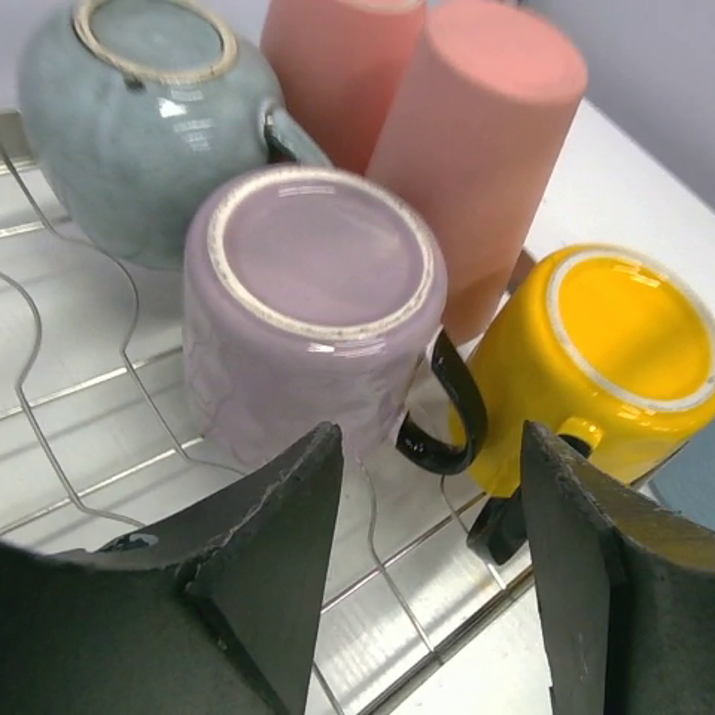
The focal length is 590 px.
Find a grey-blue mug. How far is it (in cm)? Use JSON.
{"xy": [151, 105], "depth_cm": 19.6}
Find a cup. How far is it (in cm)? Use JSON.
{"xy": [316, 274], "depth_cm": 17.7}
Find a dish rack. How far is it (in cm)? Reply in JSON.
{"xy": [81, 450], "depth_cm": 25.2}
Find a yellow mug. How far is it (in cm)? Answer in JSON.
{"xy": [604, 350], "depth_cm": 19.6}
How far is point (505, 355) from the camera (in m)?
0.208
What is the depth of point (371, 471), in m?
0.290
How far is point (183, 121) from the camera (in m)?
0.201
